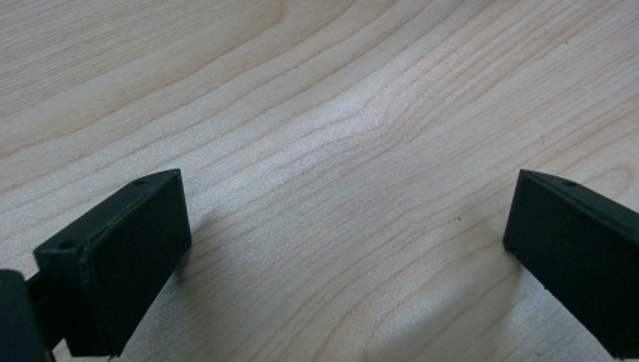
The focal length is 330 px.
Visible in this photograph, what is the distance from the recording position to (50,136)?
0.155m

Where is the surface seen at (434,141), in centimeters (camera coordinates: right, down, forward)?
(5.6, -2.0, 16.1)

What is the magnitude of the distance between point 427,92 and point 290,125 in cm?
7.4

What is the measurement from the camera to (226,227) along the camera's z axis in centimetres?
14.2

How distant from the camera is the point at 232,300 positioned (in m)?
0.131

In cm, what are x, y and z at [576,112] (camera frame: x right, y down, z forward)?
(13.3, -3.6, 16.8)

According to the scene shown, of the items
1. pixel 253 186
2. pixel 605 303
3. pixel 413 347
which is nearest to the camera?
pixel 605 303

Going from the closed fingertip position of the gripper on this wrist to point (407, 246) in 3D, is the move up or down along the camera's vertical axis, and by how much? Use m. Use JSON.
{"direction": "down", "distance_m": 0.026}

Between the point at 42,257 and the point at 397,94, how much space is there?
15.5 cm

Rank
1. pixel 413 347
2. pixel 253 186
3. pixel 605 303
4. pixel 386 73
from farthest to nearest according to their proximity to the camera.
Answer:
pixel 386 73, pixel 253 186, pixel 413 347, pixel 605 303

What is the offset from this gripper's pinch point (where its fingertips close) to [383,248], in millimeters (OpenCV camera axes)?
(18, 27, 29)

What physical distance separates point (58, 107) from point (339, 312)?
16.8 centimetres

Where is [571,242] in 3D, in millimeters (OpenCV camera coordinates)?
(65, 16, 83)

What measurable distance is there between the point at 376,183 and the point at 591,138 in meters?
0.113

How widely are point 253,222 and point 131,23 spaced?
0.138 m

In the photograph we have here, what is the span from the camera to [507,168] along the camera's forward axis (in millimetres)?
156

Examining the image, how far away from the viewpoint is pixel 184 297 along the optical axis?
13.1cm

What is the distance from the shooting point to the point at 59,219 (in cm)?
14.0

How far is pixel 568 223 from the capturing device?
0.274 feet

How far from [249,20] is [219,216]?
116 mm

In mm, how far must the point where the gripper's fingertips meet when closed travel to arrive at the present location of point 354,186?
40

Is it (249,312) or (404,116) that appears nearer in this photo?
(249,312)

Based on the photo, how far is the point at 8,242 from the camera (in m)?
0.137

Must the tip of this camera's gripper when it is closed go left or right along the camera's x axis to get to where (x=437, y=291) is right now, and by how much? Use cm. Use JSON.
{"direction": "right", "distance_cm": 3.9}

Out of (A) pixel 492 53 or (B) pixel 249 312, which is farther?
(A) pixel 492 53

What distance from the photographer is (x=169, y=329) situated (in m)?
0.127
